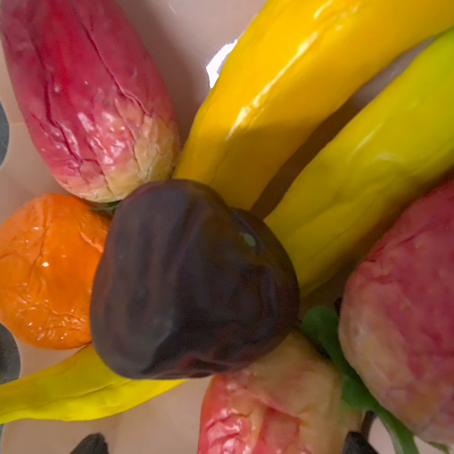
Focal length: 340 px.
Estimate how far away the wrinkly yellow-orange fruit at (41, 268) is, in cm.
12.1
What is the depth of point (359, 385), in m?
0.098
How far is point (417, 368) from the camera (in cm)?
7.8
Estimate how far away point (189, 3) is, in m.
0.115
